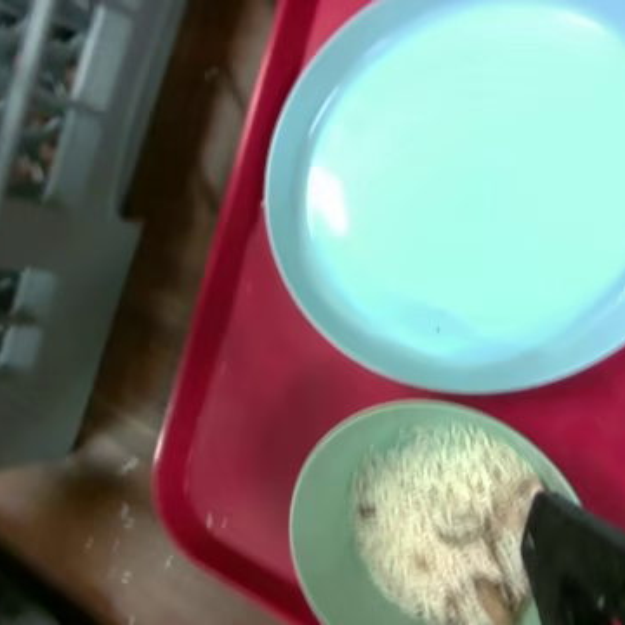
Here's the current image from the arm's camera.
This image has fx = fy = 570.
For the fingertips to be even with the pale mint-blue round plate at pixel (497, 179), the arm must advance 183 millimeters.
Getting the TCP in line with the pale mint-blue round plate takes 107 millimeters to the right and 20 millimeters up.
